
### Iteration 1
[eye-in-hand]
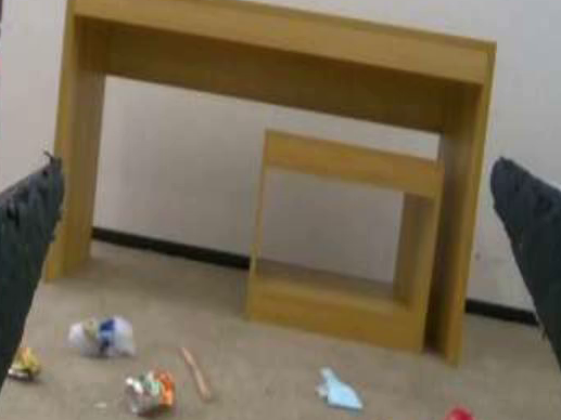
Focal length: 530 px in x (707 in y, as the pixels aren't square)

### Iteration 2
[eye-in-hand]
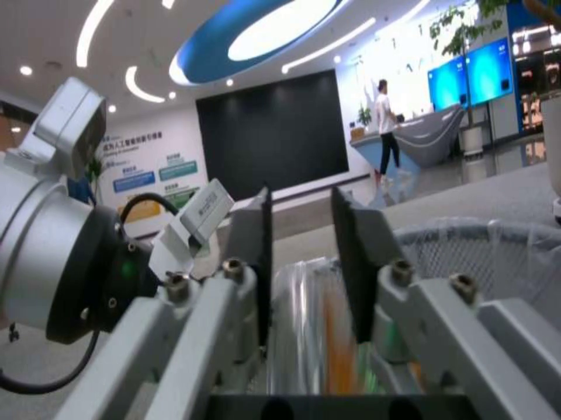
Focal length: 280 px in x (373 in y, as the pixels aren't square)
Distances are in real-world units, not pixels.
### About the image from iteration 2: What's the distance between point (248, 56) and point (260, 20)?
About 100 centimeters

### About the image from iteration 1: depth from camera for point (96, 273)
About 179 centimeters

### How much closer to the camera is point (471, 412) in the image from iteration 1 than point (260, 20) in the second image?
367 centimeters

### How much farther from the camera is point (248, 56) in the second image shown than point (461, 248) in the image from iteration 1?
435 centimeters

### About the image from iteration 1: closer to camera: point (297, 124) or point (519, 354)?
Point (519, 354)

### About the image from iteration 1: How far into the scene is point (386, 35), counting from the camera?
About 159 centimeters

